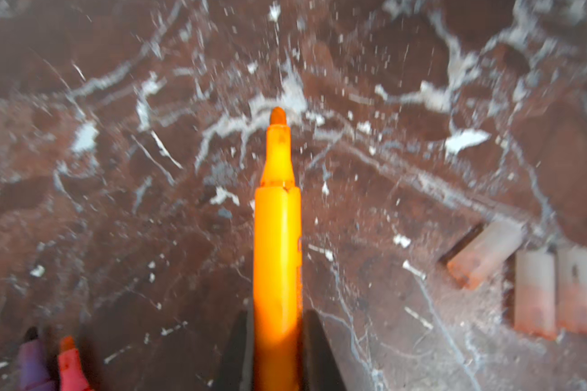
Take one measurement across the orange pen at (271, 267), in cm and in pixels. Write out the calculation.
Actual span: about 1.4 cm
Endpoints: (254, 267), (301, 267)
Span in the image = 301 - 254 = 47 px
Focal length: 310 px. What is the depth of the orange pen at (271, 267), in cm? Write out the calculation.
Depth = focal length * actual span / span in the image = 310 * 1.4 / 47 = 9.2 cm
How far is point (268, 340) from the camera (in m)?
0.080
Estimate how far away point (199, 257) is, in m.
0.170
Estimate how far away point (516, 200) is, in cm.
17.5
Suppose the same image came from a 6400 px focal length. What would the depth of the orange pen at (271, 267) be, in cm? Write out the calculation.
Depth = focal length * actual span / span in the image = 6400 * 1.4 / 47 = 190.6 cm
